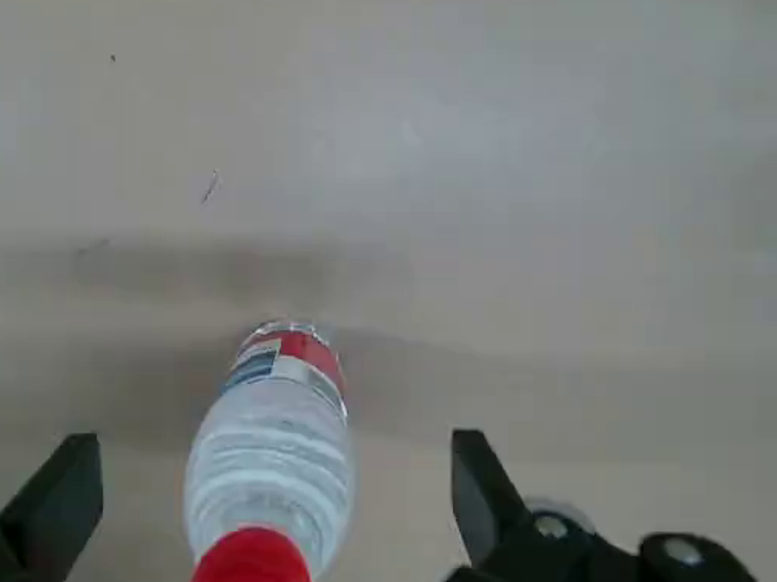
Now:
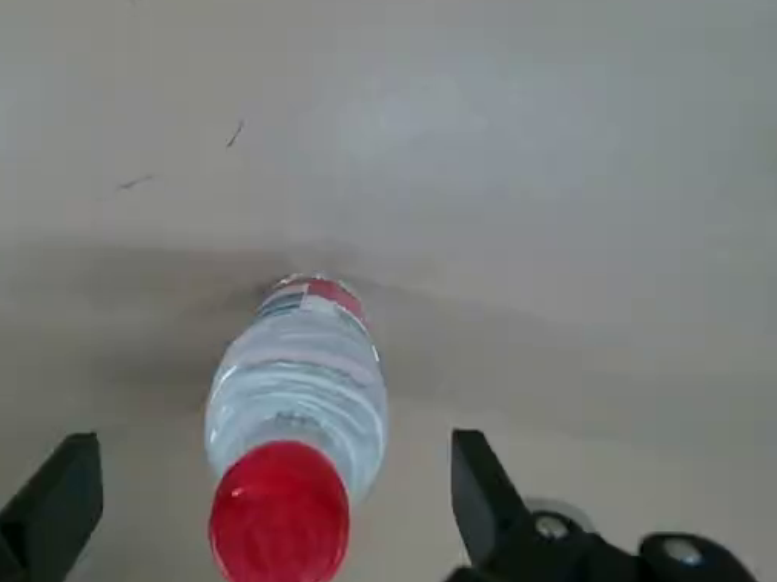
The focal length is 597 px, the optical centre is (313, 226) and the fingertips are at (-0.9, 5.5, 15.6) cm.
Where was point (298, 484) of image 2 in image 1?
[264, 575]
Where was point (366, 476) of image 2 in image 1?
[329, 552]
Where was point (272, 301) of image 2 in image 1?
[247, 361]
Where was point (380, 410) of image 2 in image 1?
[345, 480]
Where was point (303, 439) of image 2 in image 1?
[270, 523]
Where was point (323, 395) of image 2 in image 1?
[291, 473]
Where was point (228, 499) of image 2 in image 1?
out of view
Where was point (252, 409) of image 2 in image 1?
[226, 485]
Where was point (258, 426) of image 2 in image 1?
[232, 503]
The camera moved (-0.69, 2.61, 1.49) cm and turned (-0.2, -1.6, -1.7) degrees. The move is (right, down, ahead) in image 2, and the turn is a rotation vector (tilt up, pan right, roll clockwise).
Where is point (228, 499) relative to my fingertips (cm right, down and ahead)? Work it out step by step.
Match in image 1: out of view, so can't triangulate
Depth by eye ≈ 13.7 cm
Right of the camera = (x - centre x) * depth / focal length = (228 - 313) * 13.7 / 597 = -2.0 cm
Down from the camera = (y - centre y) * depth / focal length = (499 - 226) * 13.7 / 597 = 6.3 cm
From the fingertips = (right, down, depth) - fingertips = (-2.0, 6.3, 13.7) - (-0.9, 5.5, 15.6) = (-1.1, 0.8, -1.9) cm
Would the fingertips close on that exact spot? yes
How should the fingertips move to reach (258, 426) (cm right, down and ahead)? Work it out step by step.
Match in image 1: (232, 503)
Lens distortion: small
With the camera's turn undone = (232, 503) rotated by (0.2, 1.6, 1.7) degrees = (241, 497)
Parallax in y = 497 - 426 = 71 px
Pixels from centre = 497 - 226 = 271 px
Depth = (focal length * move down - pixels from centre * move ahead) / parallax = (597 * 2.61 - 271 * 1.49) / 71 = (1558.17 - 403.79) / 71 = 1154.38 / 71 = 16.3 cm
Right of the camera = (x - centre x) * depth / focal length = (258 - 313) * 16.3 / 597 = -1.5 cm
Down from the camera = (y - centre y) * depth / focal length = (426 - 226) * 16.3 / 597 = 5.5 cm
From the fingertips = (right, down, depth) - fingertips = (-1.5, 5.5, 16.3) - (-0.9, 5.5, 15.6) = (-0.6, 0.0, 0.7) cm
Would the fingertips close on that exact spot? maybe
